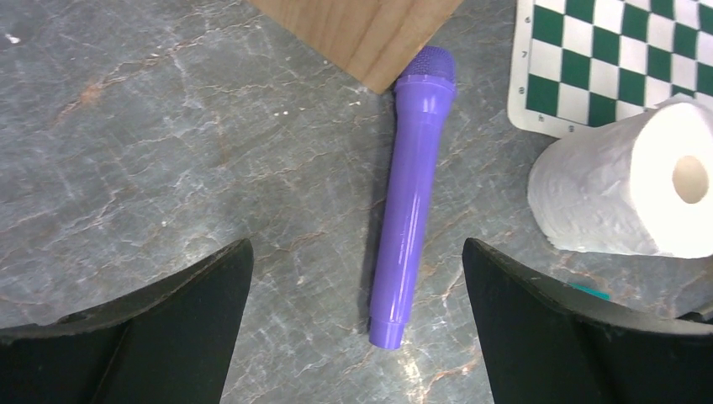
1. What's the length of the vector from the surface at (x=293, y=177) to the surface at (x=66, y=217)?
16cm
2. What's the length of the vector from the smooth purple microphone located at (x=408, y=202) to the surface at (x=112, y=175)?
21cm
3. What's the length of the vector from the surface at (x=198, y=358) to the surface at (x=324, y=378)?
21cm
4. What's the length of the vector from the surface at (x=236, y=145) to the surface at (x=298, y=149)?
5cm
5. Find the depth of the surface at (x=66, y=217).
24cm
6. Are the camera and the smooth purple microphone located at (x=408, y=202) separated by more than 21cm?
yes
7. 65cm — is the surface at (x=293, y=177) closer than that to the camera?
yes
